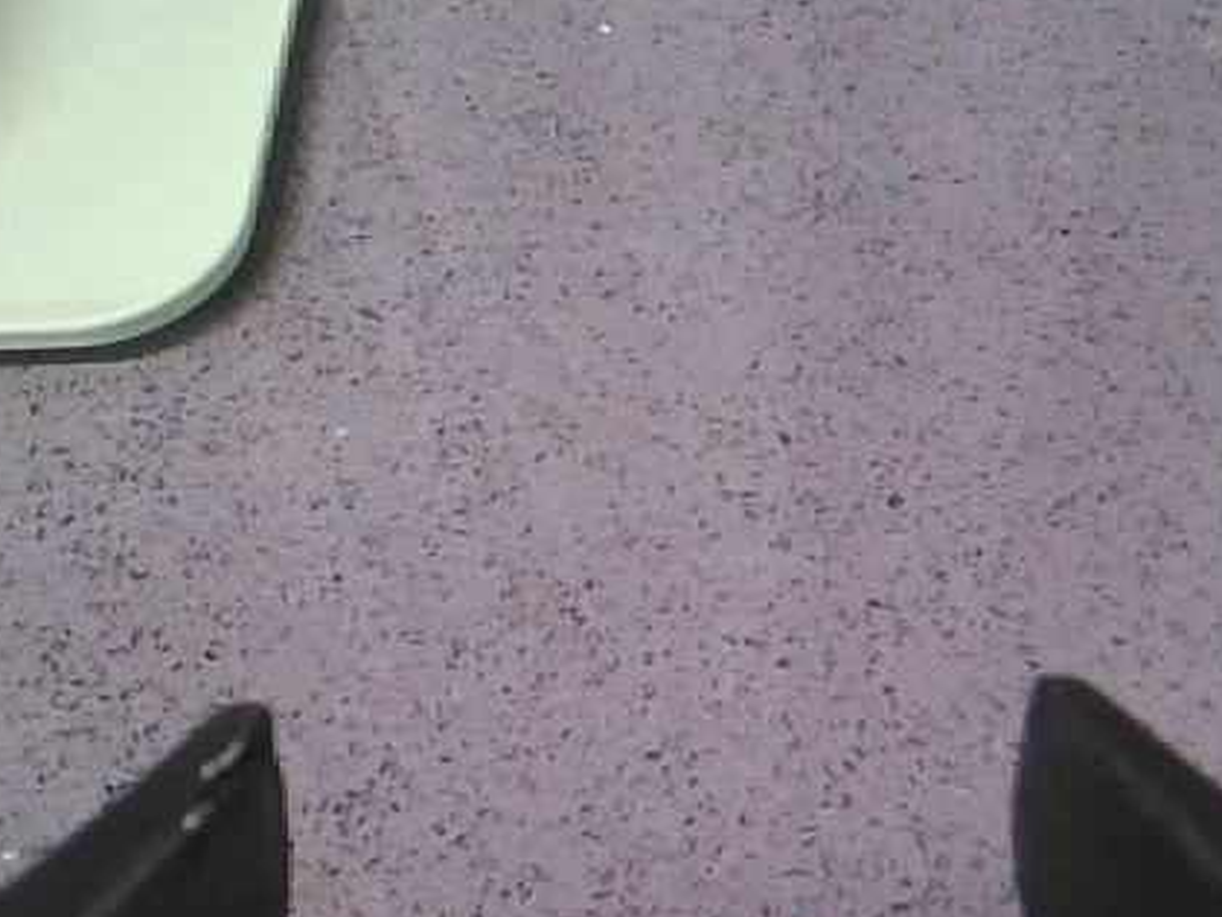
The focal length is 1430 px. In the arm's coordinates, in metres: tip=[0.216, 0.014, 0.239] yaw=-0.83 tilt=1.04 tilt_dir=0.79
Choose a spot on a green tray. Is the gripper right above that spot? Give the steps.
Green tray: at (1, 59)
Going straight down, the gripper lands: below the image
Error right in the image: about -0.184 m
Error up in the image: about 0.264 m
Image right, in the arm's axes = (cos(yaw), sin(yaw)) = (cos(-0.83), sin(-0.83)) = (0.675, -0.738)
Image up, in the arm's axes = (-sin(yaw), cos(yaw)) = (0.738, 0.675)
Move = error right * image right + error up * image up = -0.184 * (0.675, -0.738) + 0.264 * (0.738, 0.675) = (0.071, 0.314) m
New position = tip + move = (0.216, 0.014) + (0.071, 0.314) = (0.287, 0.328) m
Distance to move = sqrt(0.071^2 + 0.314^2) = 0.322 m
Lined up (within 0.02 m)? 0.322 >= 0.02, so no
